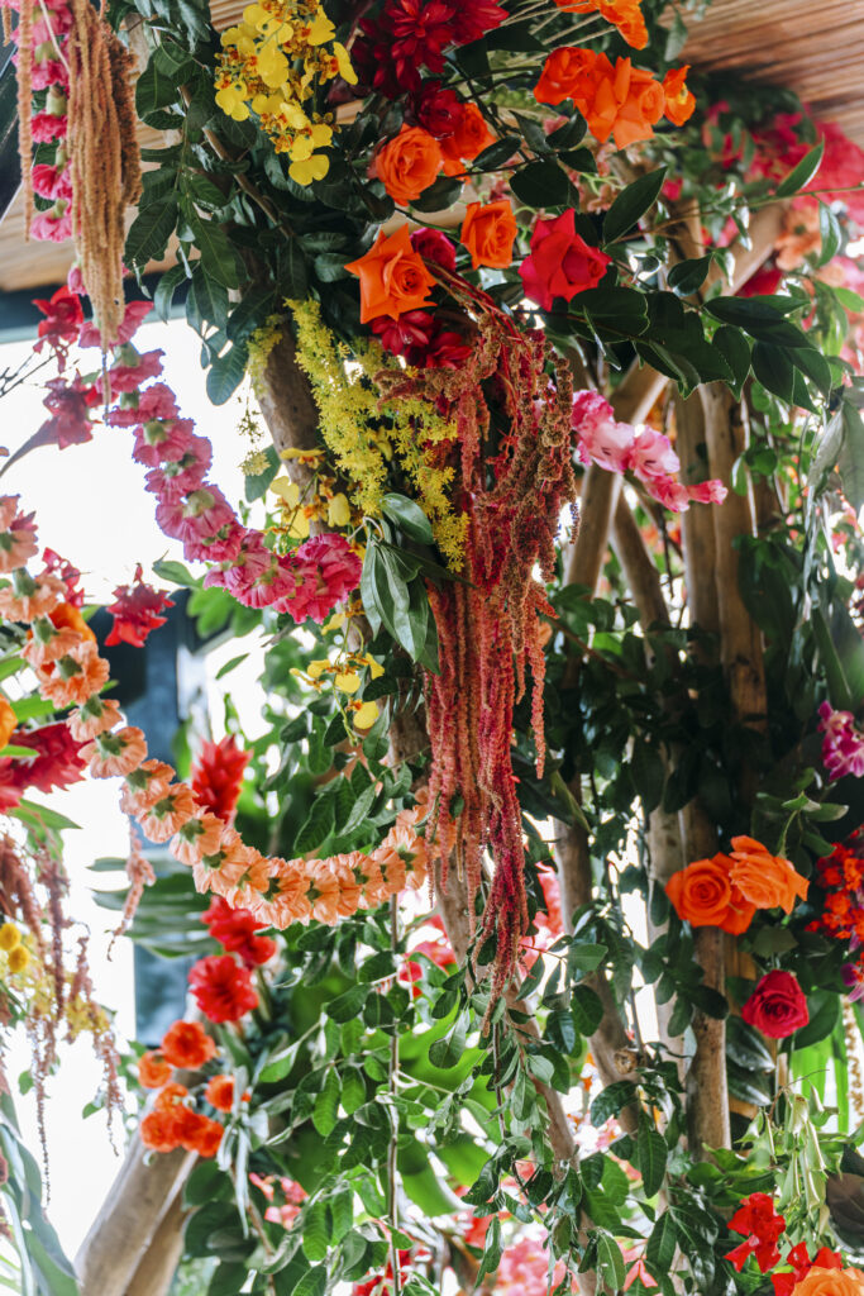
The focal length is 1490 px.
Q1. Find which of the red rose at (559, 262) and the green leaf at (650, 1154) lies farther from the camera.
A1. Of the red rose at (559, 262) and the green leaf at (650, 1154), the more distant from the viewpoint is the green leaf.

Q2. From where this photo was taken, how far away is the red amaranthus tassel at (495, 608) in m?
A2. By my estimate, the red amaranthus tassel at (495, 608) is 1.071m from the camera.

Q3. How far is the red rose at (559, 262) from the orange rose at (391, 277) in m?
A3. A straight line from the red rose at (559, 262) to the orange rose at (391, 277) would be 0.123m long.

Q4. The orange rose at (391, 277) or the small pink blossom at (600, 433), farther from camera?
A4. Of the orange rose at (391, 277) and the small pink blossom at (600, 433), the one farther from the camera is the small pink blossom.

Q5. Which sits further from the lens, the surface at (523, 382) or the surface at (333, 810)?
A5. Between the surface at (333, 810) and the surface at (523, 382), the one lying at greater depth is the surface at (333, 810).

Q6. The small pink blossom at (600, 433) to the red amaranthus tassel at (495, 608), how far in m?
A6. The small pink blossom at (600, 433) and the red amaranthus tassel at (495, 608) sit about 0.232m from each other.

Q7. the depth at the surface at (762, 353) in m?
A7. By my estimate, the surface at (762, 353) is 1.135m from the camera.

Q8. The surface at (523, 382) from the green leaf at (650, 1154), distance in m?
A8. The distance from the surface at (523, 382) to the green leaf at (650, 1154) is 0.676m.

